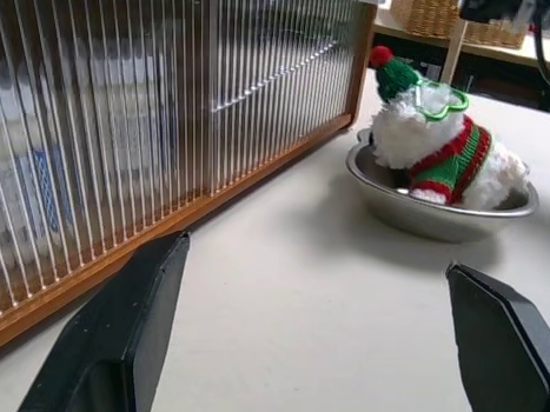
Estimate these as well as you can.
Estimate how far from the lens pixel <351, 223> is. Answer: 35.9 cm
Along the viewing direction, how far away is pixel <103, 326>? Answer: 7.1 cm
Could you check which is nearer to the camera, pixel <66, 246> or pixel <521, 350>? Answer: pixel <521, 350>
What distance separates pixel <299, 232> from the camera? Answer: 34.1 cm
